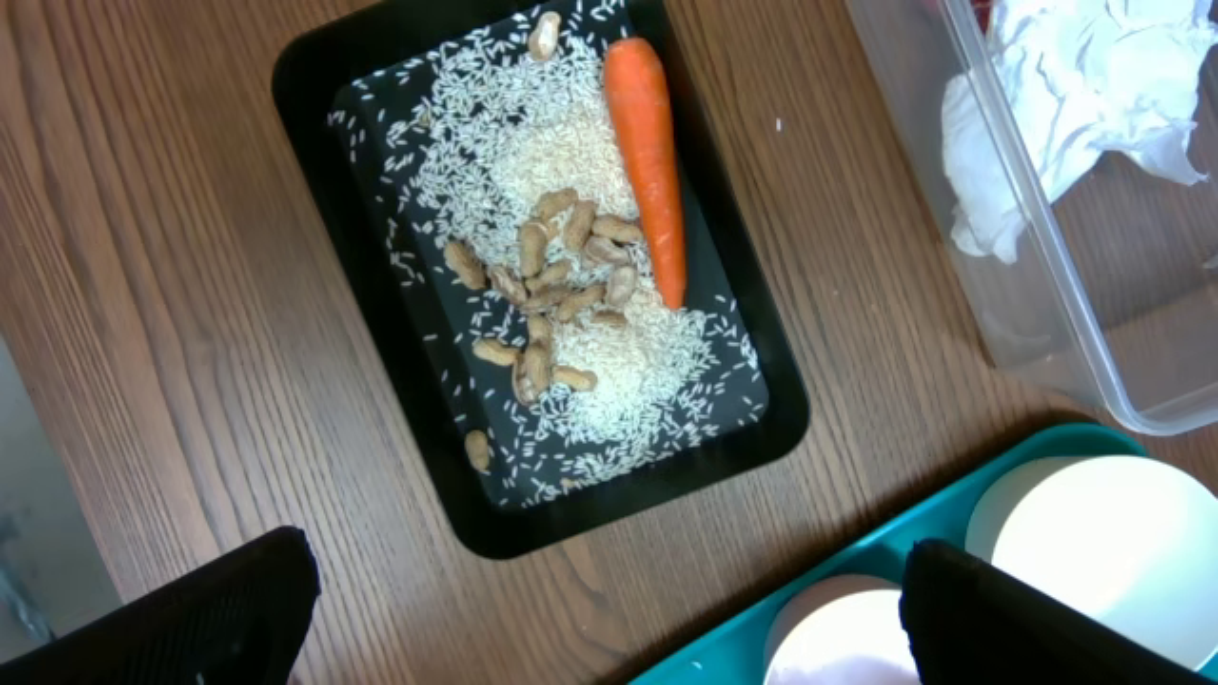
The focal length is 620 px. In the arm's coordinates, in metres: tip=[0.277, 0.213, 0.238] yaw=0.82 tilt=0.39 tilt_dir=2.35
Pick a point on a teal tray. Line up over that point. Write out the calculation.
Teal tray: pixel (726, 657)
Going straight down, the gripper lands at: (600, 377)
Error right in the picture ≈ 0.073 m
Error up in the picture ≈ -0.159 m
Picture right, in the arm's axes = (cos(yaw), sin(yaw)) = (cos(0.82), sin(0.82)) = (0.682, 0.731)
Picture up, in the arm's axes = (-sin(yaw), cos(yaw)) = (-0.731, 0.682)
Move = error right × picture right + error up × picture up = 0.073 × (0.682, 0.731) + (-0.159) × (-0.731, 0.682) = (0.166, -0.055) m
Goal = tip + move = (0.277, 0.213) + (0.166, -0.055) = (0.443, 0.158) m
Length of the move = √(0.166² + (-0.055)²) = 0.175 m
Lined up already (within 0.02 m)? 0.175 ≥ 0.02, so no
